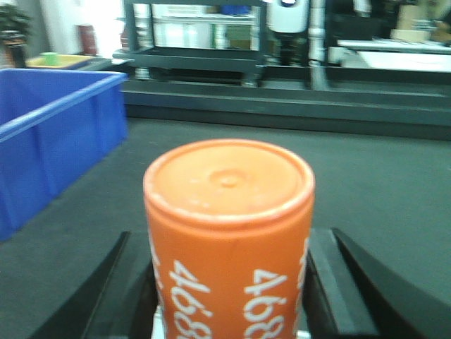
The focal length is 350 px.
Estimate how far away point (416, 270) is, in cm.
49.7
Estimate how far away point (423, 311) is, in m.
0.070
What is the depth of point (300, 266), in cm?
9.0
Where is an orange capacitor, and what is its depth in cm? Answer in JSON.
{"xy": [228, 233], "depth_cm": 7.8}
